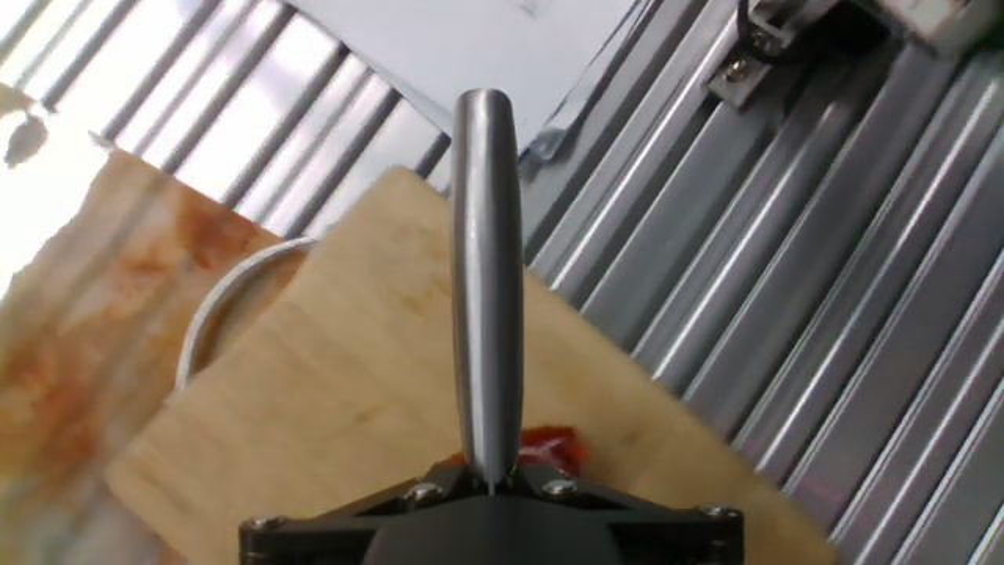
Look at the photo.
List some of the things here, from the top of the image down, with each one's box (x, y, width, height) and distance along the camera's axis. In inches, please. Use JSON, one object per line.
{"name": "white paper sheet", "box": [290, 0, 348, 149], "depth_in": 16.4}
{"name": "wooden cutting board", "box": [108, 170, 727, 395], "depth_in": 15.2}
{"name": "red chili pepper", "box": [442, 425, 148, 51], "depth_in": 14.1}

